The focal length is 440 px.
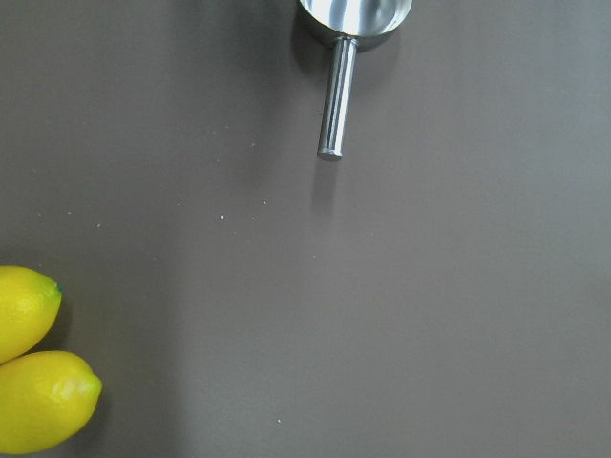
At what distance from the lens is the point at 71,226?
351mm

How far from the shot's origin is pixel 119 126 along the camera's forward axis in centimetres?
35.8

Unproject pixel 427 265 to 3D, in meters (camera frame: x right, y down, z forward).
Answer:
(0.106, 0.034, 0.388)

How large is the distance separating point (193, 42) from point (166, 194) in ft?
0.422

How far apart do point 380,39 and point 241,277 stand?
0.222 m

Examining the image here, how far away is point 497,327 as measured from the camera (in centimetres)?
39.5

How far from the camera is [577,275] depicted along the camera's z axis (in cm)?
40.6

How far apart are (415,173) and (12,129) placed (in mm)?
332

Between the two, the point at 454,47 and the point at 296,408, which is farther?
the point at 454,47

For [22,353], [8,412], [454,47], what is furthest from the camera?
[454,47]

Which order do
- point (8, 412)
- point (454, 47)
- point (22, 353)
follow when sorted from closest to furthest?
1. point (8, 412)
2. point (22, 353)
3. point (454, 47)

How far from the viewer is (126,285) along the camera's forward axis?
1.167ft

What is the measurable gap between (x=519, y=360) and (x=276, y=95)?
31.8 cm

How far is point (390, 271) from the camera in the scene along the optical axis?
15.10 inches

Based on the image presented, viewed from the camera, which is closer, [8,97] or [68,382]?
[68,382]

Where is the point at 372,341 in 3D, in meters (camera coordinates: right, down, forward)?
(0.057, 0.098, 0.380)

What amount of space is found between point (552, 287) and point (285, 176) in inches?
10.33

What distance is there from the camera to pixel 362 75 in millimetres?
385

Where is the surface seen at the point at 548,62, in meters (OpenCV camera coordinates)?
(0.224, -0.153, 0.407)

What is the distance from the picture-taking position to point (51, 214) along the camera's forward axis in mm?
350

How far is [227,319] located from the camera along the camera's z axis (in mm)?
365

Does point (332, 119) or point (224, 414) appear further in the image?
point (224, 414)

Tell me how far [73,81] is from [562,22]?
0.437 meters
